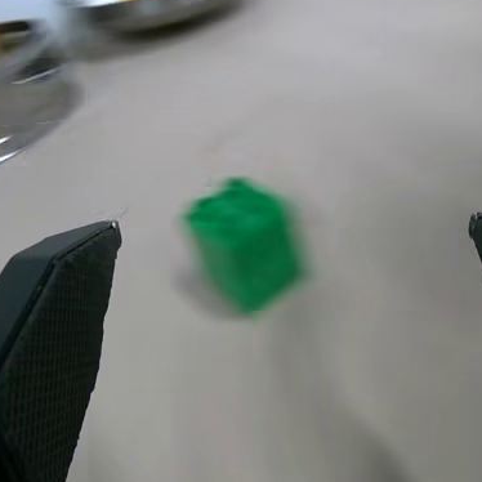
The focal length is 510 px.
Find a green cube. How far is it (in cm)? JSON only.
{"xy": [246, 244], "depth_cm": 17.8}
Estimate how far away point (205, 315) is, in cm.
19.8
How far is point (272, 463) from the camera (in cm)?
14.5
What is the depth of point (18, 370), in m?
0.061
